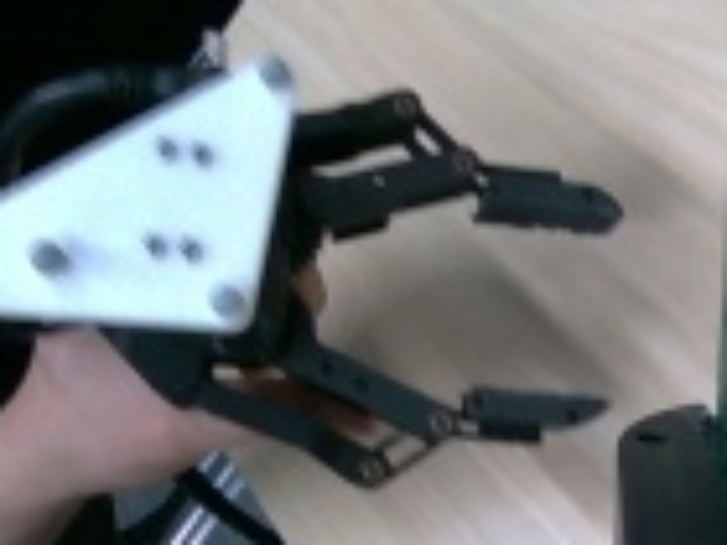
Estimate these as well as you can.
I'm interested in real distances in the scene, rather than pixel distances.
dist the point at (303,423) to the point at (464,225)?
Estimated: 13.0 centimetres.

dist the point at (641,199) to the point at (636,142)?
Estimated: 2.1 centimetres.

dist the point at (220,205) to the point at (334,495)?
Estimated: 18.0 centimetres.

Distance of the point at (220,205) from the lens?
The point at (220,205) sits about 26.0 centimetres away.

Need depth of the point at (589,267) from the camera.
Maybe 36.7 centimetres.

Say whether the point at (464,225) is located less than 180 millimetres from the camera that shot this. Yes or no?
no

